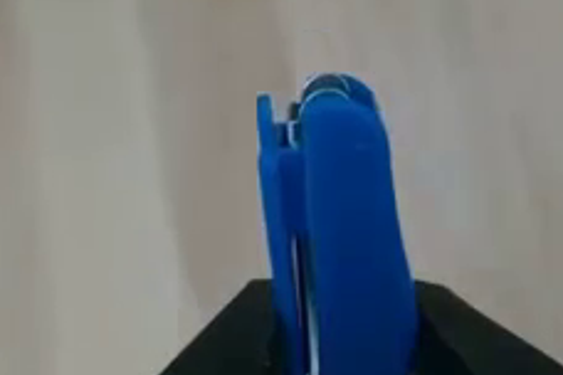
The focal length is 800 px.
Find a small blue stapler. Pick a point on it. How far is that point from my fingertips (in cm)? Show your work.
Where the fingertips would meet: pixel (337, 308), depth ≈ 11.0 cm
Small blue stapler: pixel (337, 250), depth ≈ 8.5 cm
Ahead = object depth - fingertip depth = 8.5 - 11.0 = -2.5 cm
Right of the fingertips ≈ -0.2 cm
Down from the fingertips ≈ -1.0 cm
Straight-line distance = √(ahead² + right² + down²) = √((-2.5)² + (-0.2)² + (-1.0)²) = 2.7 cm
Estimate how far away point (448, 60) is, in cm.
23.8
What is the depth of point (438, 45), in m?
0.240
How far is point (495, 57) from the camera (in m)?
0.234
